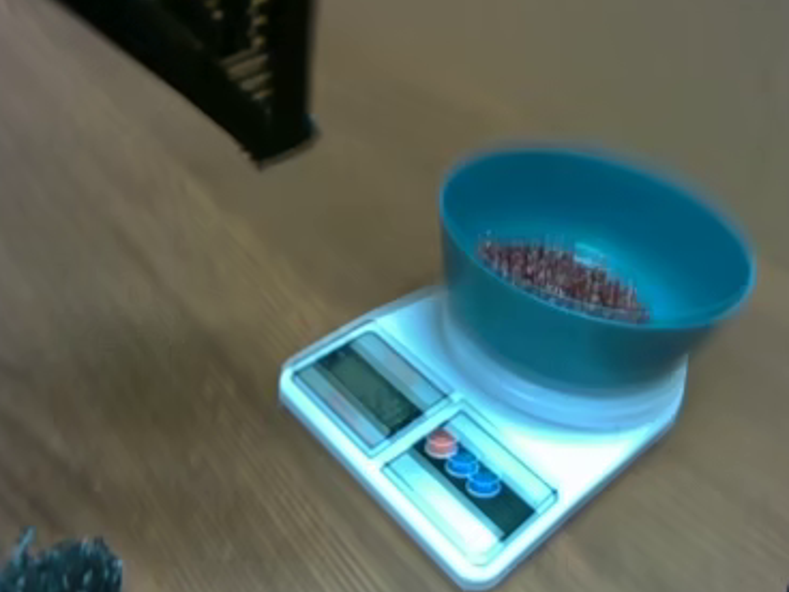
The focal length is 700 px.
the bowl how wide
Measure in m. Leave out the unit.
0.162
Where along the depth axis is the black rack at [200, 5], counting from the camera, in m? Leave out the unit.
0.165
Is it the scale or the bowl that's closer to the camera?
scale
